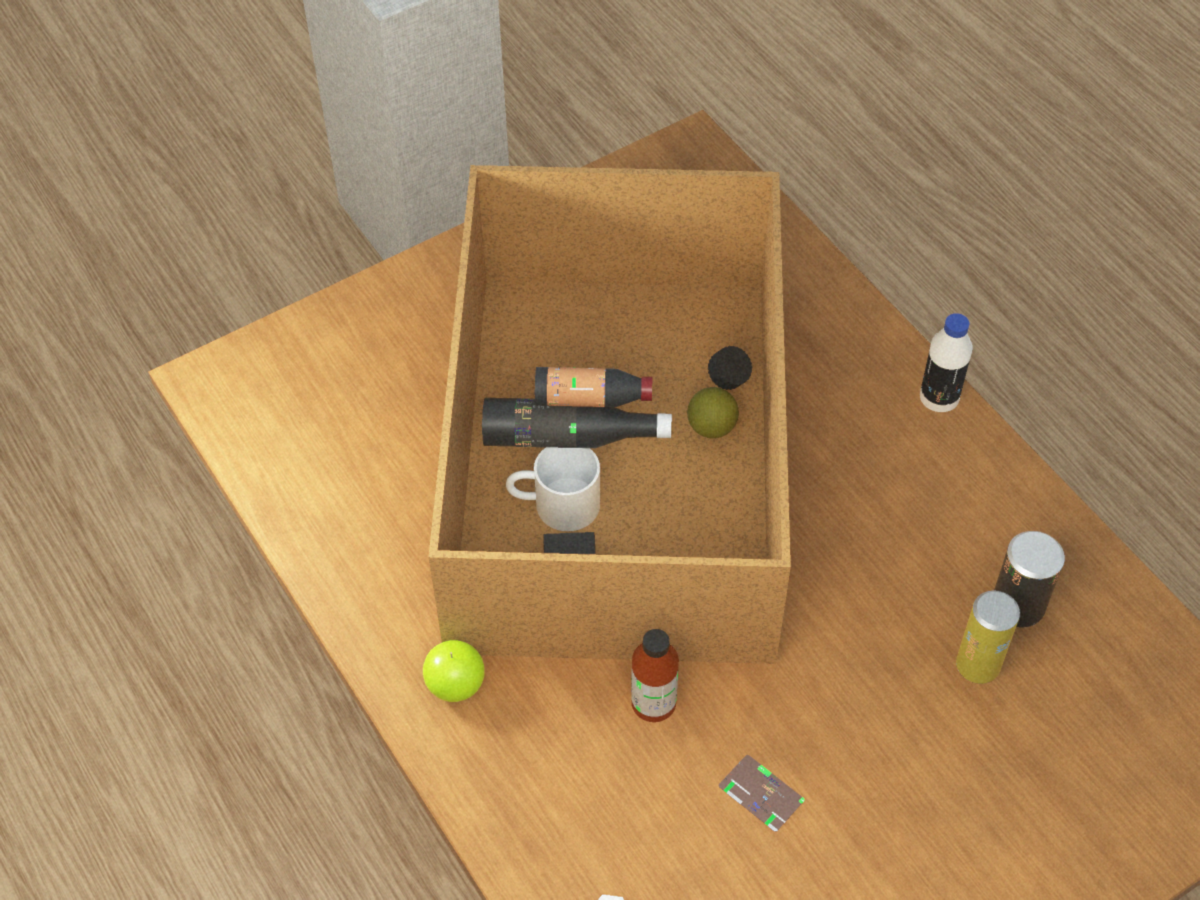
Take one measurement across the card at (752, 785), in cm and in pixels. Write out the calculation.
Physical span: about 8.4 cm
Endpoints: (732, 769), (789, 815)
Apparent span = sqrt((789 - 732)^2 + (815 - 769)^2) = 73 px
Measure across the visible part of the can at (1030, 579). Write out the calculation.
Physical span: about 6.4 cm
Endpoints: (1000, 570), (1053, 587)
Apparent span = sqrt((1053 - 1000)^2 + (587 - 570)^2) = 56 px
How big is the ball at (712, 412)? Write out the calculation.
Physical span: about 6.5 cm
Endpoints: (687, 412), (738, 412)
Apparent span = 738 - 687 = 51 px
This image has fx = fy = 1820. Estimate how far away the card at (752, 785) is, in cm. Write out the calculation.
Depth = focal length * physical span / apparent span = 1820 * 8.4 / 73 = 209.4 cm
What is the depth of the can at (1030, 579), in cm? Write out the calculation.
Depth = focal length * physical span / apparent span = 1820 * 6.4 / 56 = 208.0 cm
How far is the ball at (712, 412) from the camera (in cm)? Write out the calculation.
Depth = focal length * physical span / apparent span = 1820 * 6.5 / 51 = 232.0 cm
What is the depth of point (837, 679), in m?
2.168
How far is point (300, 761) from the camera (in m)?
3.033
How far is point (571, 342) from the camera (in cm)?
246.6
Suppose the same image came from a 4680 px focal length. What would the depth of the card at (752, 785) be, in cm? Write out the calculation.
Depth = focal length * physical span / apparent span = 4680 * 8.4 / 73 = 538.5 cm
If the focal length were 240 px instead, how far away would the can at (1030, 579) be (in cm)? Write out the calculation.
Depth = focal length * physical span / apparent span = 240 * 6.4 / 56 = 27.4 cm
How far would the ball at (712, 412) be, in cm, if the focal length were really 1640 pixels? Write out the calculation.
Depth = focal length * physical span / apparent span = 1640 * 6.5 / 51 = 209.0 cm
